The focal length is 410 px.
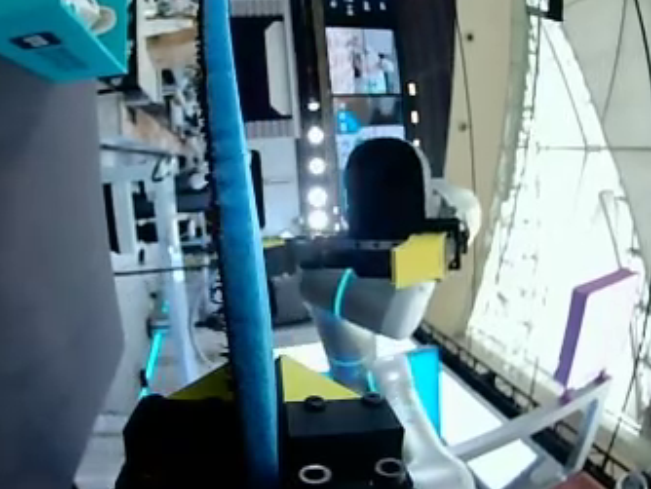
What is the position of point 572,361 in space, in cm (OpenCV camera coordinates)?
(142.2, 69.3, 199.2)

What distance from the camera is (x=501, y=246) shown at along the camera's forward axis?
5433 millimetres

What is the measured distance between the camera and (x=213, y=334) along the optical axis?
541.9 centimetres

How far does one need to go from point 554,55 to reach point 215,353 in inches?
232.26

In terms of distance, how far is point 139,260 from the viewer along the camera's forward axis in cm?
394.1

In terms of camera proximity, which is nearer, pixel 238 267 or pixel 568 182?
pixel 238 267

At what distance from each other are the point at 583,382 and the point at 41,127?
9.288 ft

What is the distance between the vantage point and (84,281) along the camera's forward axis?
0.719 meters

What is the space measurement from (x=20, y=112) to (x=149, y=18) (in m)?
1.793

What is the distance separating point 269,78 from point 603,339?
20.251 feet

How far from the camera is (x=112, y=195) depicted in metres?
2.937

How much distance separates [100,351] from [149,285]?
462.1cm

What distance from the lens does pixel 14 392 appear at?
37.9cm

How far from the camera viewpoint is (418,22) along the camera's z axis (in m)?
5.852

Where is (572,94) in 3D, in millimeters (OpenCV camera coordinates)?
(3162, -1734, 4252)

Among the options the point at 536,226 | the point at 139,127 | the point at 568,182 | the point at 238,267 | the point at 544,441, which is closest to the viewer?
the point at 238,267

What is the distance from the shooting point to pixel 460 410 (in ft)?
11.812

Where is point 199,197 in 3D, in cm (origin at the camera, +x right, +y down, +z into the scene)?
(-106.4, -39.0, 337.2)

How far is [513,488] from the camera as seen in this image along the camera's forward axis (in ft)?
8.042

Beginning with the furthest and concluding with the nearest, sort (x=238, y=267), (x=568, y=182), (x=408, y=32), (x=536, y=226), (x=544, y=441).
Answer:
(x=408, y=32) → (x=536, y=226) → (x=568, y=182) → (x=544, y=441) → (x=238, y=267)

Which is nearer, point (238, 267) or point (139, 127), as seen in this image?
point (238, 267)

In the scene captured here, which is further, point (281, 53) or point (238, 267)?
point (281, 53)

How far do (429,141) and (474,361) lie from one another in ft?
11.176
